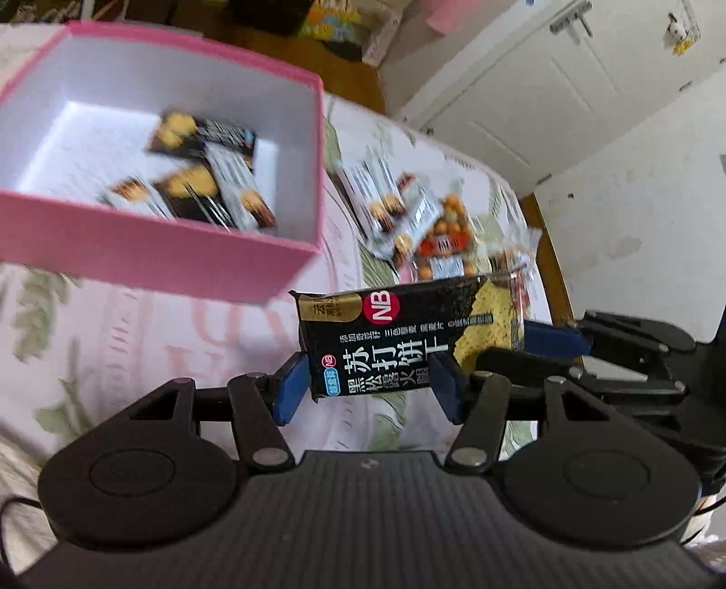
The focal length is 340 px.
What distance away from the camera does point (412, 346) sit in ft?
0.514

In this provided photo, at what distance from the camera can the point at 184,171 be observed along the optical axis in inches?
10.96

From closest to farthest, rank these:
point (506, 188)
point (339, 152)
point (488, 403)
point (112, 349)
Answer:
point (488, 403), point (112, 349), point (339, 152), point (506, 188)

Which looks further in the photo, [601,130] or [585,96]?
[601,130]

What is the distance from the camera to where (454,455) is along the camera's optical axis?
6.1 centimetres

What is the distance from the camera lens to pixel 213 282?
0.774 ft

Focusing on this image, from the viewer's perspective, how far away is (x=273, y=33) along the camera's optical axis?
1.206 meters

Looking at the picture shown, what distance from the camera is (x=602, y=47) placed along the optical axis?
89.4 centimetres

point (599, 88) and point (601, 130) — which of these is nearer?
point (599, 88)

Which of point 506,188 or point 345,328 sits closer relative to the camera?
point 345,328

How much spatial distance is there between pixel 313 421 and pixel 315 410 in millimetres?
11

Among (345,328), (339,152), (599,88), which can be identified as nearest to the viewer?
(345,328)

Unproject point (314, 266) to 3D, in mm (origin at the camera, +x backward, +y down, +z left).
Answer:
(-339, -14, 53)

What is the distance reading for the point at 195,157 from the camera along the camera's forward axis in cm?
29.4

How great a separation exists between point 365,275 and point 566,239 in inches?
65.60

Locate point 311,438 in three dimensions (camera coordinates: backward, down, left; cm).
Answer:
(-26.4, 13.5, 4.7)

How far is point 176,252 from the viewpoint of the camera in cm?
18.9

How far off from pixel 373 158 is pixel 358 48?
1.535m

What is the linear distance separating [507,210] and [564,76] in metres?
1.034

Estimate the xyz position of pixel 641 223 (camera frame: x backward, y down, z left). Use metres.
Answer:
(-1.227, -0.277, -1.342)

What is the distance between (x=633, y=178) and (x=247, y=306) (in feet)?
6.039

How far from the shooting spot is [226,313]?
27.1 cm

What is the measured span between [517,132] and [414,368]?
1.630 meters
